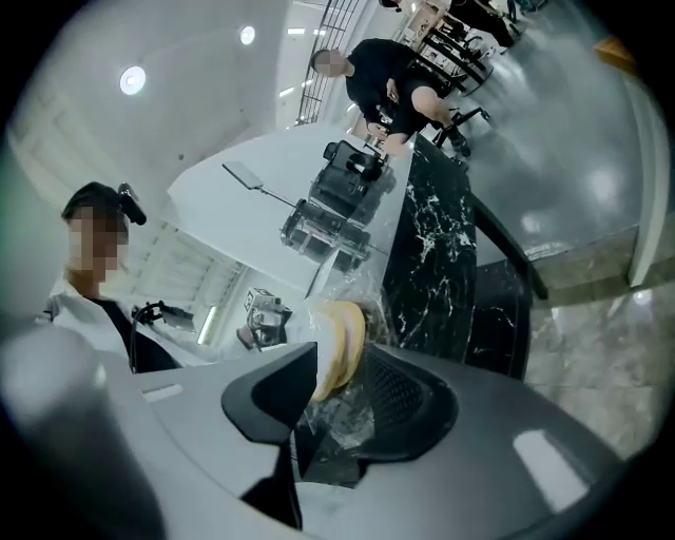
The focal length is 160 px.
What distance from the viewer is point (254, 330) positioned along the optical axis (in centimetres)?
37.3

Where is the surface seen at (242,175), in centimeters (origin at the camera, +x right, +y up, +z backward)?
(-93.0, 85.3, -125.7)

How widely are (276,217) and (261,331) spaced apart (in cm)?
168.2

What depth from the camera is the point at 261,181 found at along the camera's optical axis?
1.430 m

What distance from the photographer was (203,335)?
9.134 feet

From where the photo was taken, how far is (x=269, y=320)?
38.9 centimetres

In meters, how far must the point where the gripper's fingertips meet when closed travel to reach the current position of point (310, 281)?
1.357

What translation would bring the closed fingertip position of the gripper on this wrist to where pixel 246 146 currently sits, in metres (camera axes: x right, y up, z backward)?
(-1.861, 2.435, -2.357)

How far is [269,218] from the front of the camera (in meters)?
1.755

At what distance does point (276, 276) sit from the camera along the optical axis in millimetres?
1348

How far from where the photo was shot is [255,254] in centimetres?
135.0

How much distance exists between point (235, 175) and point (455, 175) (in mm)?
1650

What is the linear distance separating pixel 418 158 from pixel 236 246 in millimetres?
1552

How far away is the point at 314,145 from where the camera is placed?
283.2 cm

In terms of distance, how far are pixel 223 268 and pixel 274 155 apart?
108.67 inches

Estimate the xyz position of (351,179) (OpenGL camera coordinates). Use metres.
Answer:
(0.169, 1.223, -2.114)

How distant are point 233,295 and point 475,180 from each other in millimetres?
5161

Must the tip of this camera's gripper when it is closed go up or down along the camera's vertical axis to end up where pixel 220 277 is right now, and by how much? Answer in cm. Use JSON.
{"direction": "down", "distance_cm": 25.7}

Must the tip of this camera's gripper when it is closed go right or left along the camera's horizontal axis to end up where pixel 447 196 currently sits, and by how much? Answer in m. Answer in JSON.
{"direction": "right", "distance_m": 0.163}

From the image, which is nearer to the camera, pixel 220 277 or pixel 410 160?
pixel 410 160

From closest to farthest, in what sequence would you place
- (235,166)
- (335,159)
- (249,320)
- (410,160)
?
1. (410,160)
2. (249,320)
3. (235,166)
4. (335,159)

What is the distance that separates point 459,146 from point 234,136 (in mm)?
7501

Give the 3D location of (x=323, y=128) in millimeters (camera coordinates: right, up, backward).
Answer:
(-419, 3460, -3271)

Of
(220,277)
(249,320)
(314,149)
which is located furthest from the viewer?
(220,277)

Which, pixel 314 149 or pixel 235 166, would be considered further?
pixel 314 149

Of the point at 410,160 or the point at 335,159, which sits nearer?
the point at 410,160

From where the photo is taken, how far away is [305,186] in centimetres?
226.6
